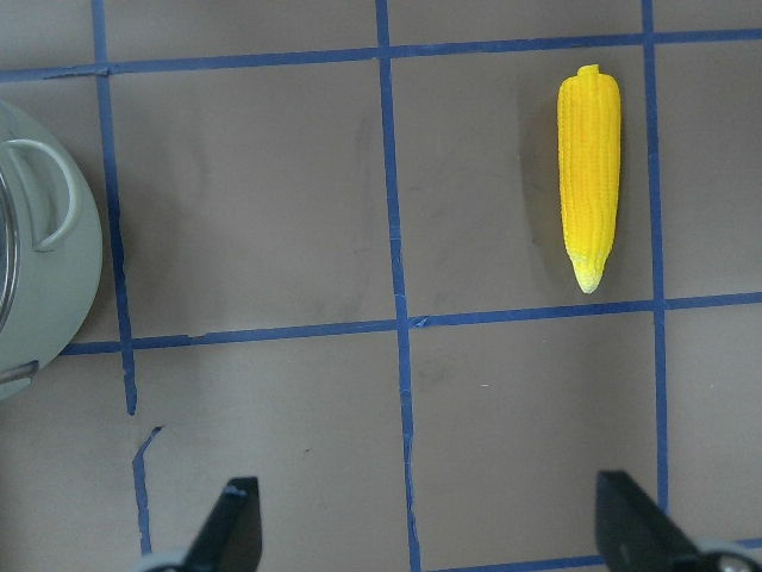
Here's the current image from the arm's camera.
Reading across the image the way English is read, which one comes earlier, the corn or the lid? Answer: the lid
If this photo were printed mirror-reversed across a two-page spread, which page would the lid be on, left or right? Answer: right
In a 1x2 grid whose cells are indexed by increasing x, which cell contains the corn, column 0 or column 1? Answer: column 1
